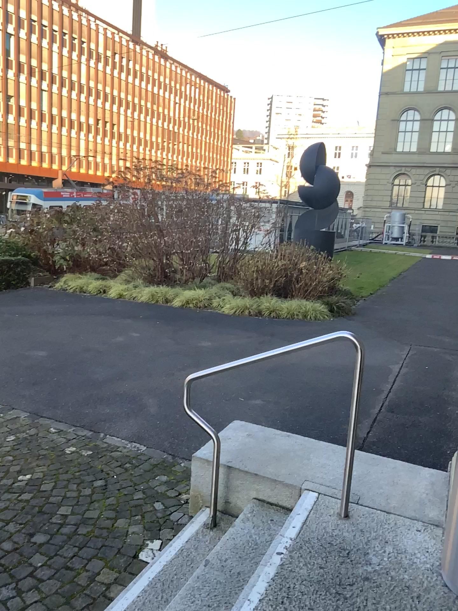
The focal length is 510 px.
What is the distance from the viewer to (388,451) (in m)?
4.45

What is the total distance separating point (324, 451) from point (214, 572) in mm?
1249

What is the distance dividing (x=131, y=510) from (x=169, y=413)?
1.62m

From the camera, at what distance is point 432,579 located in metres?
2.23

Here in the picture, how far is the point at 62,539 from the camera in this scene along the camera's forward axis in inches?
117

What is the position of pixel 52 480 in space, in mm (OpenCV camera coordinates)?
(-1249, 1286, 3611)

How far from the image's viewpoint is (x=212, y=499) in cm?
310

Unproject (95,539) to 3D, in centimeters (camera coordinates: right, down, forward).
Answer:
(-78, 142, 299)

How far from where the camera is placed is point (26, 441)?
4.17 metres

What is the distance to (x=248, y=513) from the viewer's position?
2.92 meters

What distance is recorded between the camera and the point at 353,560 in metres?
2.34

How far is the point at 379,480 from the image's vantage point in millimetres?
3084

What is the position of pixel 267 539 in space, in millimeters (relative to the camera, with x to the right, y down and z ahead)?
(202, 1244, 2627)

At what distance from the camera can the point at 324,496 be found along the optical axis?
9.37 feet
